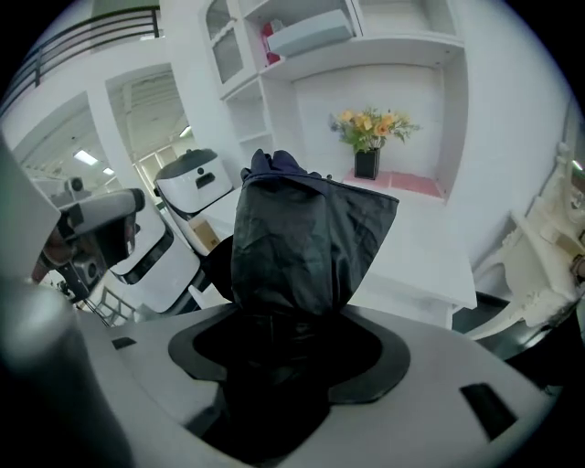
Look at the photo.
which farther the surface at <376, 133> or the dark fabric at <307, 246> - the surface at <376, 133>
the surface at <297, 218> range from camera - 2.8 inches
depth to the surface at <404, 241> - 10.6 inches
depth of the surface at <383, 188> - 17.4 inches
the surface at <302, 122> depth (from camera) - 24.2 inches
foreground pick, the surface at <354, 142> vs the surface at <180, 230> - the surface at <354, 142>
